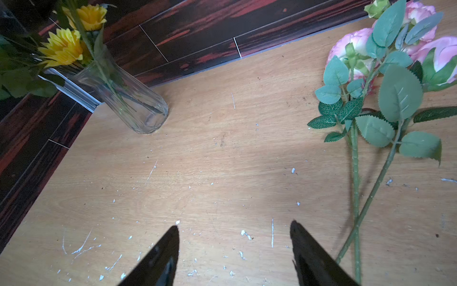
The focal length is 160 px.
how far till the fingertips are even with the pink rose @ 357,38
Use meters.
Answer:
about 0.234 m
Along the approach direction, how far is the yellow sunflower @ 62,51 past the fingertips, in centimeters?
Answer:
about 24.1 cm
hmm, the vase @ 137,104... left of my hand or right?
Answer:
left
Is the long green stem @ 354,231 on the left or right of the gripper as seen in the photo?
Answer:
right
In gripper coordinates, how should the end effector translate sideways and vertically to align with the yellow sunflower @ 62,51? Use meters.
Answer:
left 0.289 m; up 0.095 m
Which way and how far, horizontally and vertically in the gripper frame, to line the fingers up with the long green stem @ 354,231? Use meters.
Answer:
right 0.139 m; down 0.078 m
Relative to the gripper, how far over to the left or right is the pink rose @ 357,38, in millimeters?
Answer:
right 198 mm
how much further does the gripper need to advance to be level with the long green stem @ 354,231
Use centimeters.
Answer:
about 5.8 cm
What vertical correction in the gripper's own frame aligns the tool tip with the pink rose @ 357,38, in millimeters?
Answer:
up 112 mm
